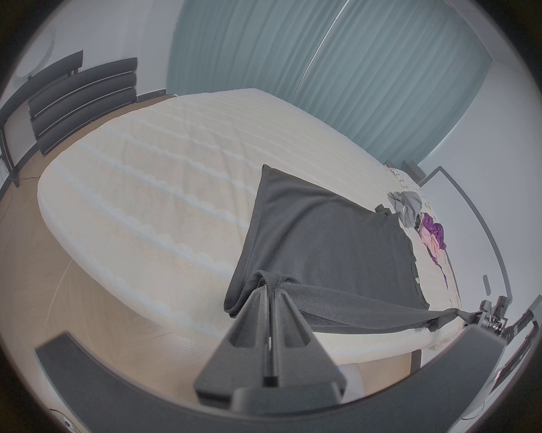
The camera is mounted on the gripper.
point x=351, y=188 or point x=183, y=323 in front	Point x=183, y=323
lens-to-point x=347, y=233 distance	31.1 cm
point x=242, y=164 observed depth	30.9 cm
